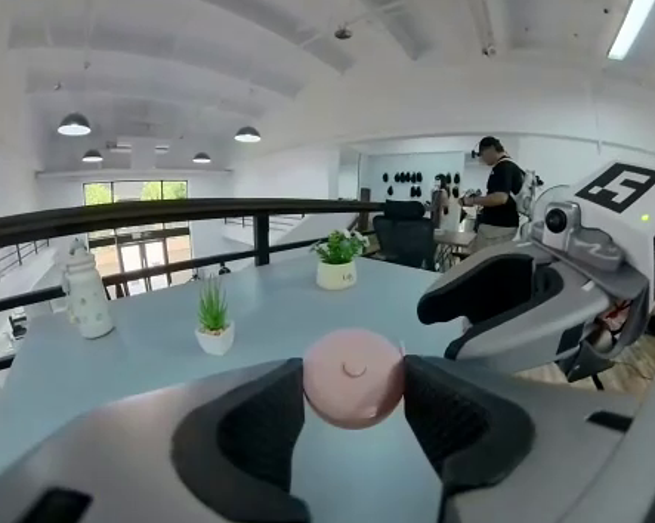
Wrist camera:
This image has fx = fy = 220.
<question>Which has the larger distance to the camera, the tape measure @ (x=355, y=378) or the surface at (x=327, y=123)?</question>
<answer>surface at (x=327, y=123)</answer>
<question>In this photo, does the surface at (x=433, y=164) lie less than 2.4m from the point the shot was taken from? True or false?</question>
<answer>False</answer>
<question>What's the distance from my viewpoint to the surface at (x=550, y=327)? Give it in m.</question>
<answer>0.08</answer>
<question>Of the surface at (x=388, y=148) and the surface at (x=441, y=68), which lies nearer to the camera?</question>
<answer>surface at (x=441, y=68)</answer>
